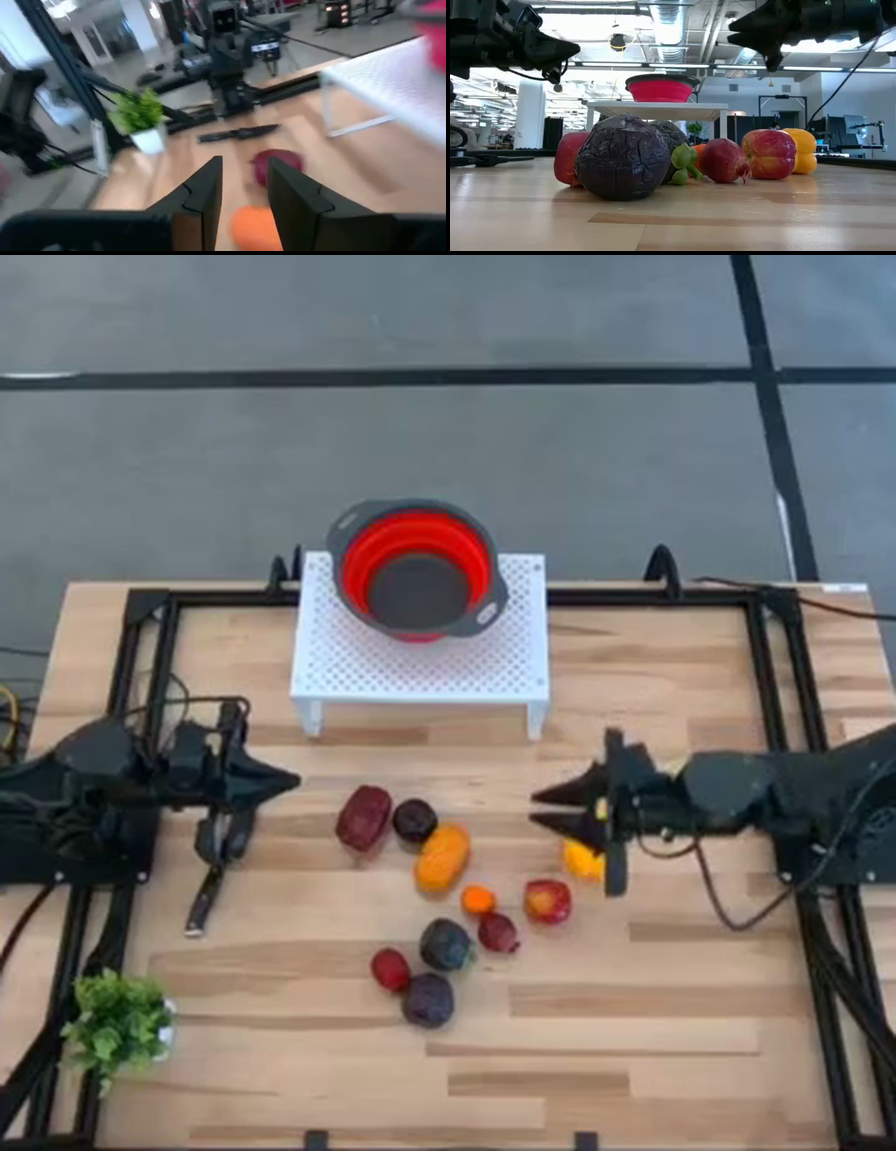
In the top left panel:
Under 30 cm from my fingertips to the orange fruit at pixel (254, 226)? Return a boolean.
True
